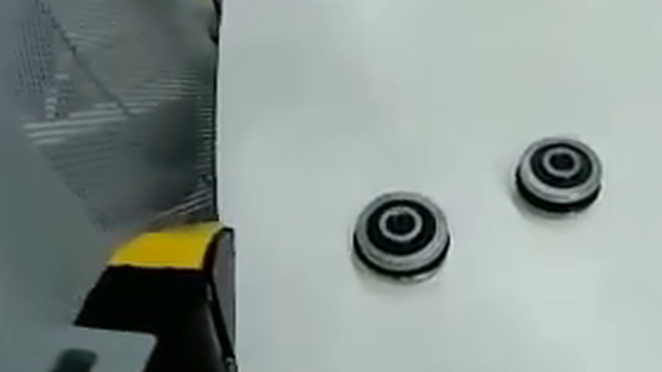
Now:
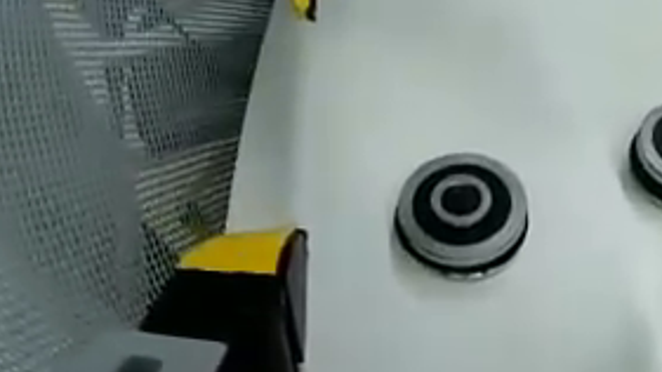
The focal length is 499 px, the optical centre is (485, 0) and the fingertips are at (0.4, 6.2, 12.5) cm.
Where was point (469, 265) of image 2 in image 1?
[412, 269]
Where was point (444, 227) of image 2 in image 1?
[390, 243]
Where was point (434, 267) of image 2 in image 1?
[386, 273]
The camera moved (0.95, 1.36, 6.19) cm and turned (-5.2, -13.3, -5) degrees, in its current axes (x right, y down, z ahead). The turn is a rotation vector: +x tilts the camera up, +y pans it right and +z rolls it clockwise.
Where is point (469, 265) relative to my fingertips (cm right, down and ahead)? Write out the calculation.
Match in image 1: (412, 269)
Lens distortion: too large to triangulate
Depth ≈ 13.5 cm
Right of the camera ≈ -0.5 cm
Down from the camera ≈ 8.0 cm
Offset = (right, down, depth) - fingertips = (-0.5, 8.0, 13.5) - (0.4, 6.2, 12.5) = (-0.9, 1.8, 1.0) cm
Would closing now pinch that exact spot? maybe
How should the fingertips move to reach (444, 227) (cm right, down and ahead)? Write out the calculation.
Match in image 1: (390, 243)
Lens distortion: too large to triangulate
Depth ≈ 14.2 cm
Right of the camera ≈ -1.3 cm
Down from the camera ≈ 7.0 cm
Offset = (right, down, depth) - fingertips = (-1.3, 7.0, 14.2) - (0.4, 6.2, 12.5) = (-1.7, 0.8, 1.7) cm
Would closing now pinch that exact spot? no
